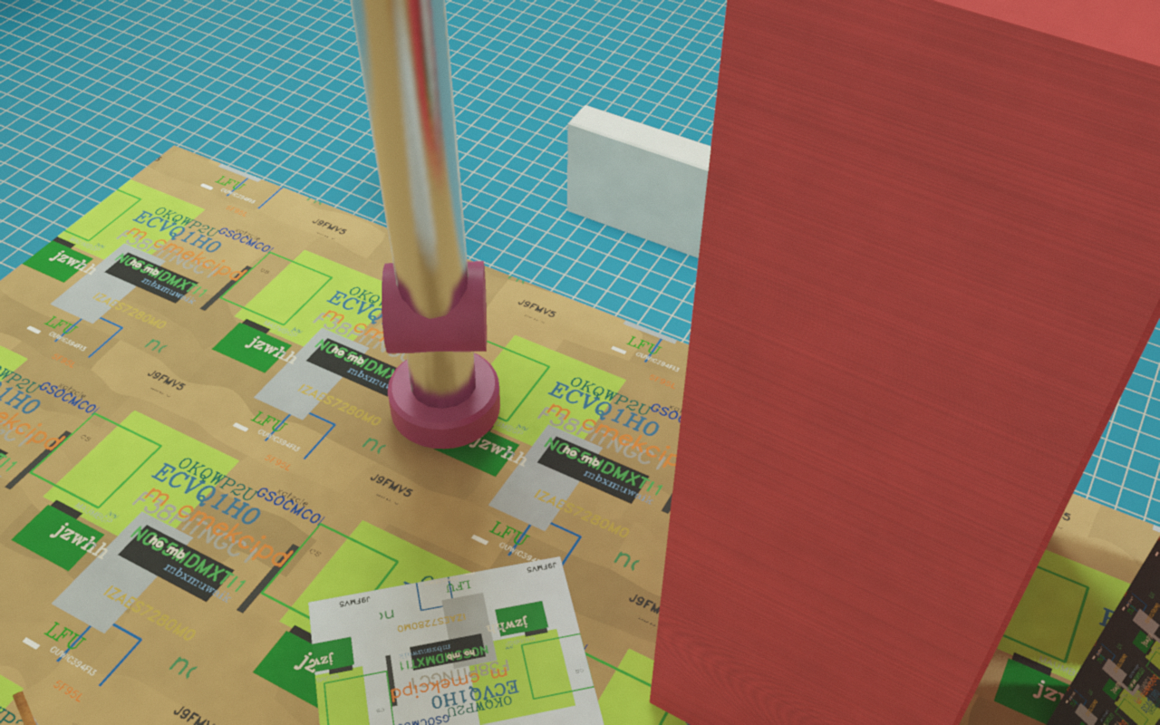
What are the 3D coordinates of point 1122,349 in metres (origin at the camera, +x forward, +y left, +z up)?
(0.528, -0.230, 0.006)

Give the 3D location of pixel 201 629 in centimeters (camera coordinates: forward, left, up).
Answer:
(99.6, 30.3, -21.4)

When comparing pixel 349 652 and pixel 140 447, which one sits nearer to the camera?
pixel 349 652

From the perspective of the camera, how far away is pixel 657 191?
8.668 ft

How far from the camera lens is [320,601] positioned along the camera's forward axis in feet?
3.33

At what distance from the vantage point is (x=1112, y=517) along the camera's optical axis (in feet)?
3.56

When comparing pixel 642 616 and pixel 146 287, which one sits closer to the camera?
pixel 642 616

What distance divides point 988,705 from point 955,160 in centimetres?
58.9

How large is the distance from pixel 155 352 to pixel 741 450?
714 mm

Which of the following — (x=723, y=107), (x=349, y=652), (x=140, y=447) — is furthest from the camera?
(x=140, y=447)

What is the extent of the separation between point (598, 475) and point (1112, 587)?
17.40 inches

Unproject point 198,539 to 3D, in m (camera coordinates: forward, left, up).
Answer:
(1.056, 0.324, -0.151)

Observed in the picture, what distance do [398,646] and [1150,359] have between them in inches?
79.76

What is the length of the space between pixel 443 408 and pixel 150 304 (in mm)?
353

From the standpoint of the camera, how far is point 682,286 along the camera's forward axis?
2.65 m

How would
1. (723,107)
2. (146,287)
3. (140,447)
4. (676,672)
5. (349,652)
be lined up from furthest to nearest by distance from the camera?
(146,287) → (140,447) → (349,652) → (676,672) → (723,107)

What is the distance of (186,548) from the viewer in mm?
1049

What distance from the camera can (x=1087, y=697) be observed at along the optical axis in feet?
2.94

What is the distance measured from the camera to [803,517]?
2.342 feet

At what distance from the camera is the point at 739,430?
0.69m

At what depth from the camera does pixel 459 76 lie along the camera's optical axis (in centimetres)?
318.2

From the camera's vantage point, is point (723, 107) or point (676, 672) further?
point (676, 672)

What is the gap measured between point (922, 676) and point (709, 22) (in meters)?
2.86
